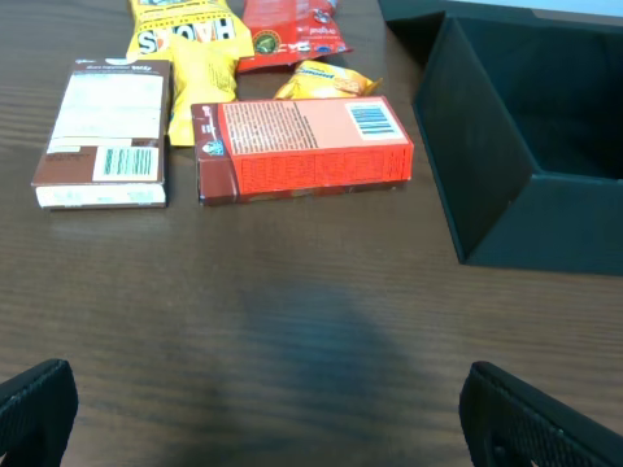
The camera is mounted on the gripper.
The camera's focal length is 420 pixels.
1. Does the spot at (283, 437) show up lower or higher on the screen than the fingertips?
Lower.
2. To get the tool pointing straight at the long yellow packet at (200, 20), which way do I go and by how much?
Left by 0.059 metres, then up by 0.079 metres.
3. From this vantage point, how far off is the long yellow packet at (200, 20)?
0.382 metres.
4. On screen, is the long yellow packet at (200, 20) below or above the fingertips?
Above.
